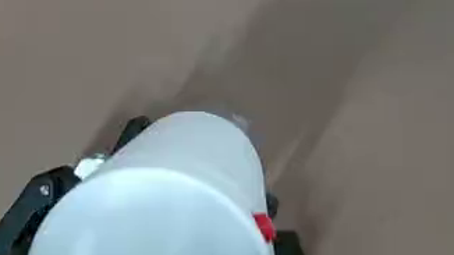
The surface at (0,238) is 5.0 centimetres above the floor.
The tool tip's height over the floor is 14.7 centimetres.
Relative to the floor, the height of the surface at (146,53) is 0.0 centimetres.
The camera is 29.8 centimetres above the floor.
